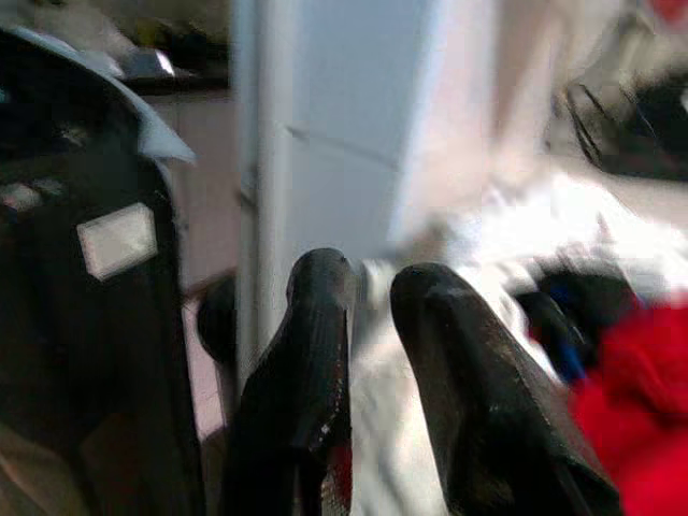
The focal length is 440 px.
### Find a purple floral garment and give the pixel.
This image doesn't seem to have a purple floral garment in it.

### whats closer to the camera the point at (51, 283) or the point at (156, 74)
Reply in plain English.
The point at (51, 283), I think.

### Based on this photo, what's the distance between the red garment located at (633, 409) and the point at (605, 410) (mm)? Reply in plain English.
Roughly 12 millimetres.

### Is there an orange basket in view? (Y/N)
N

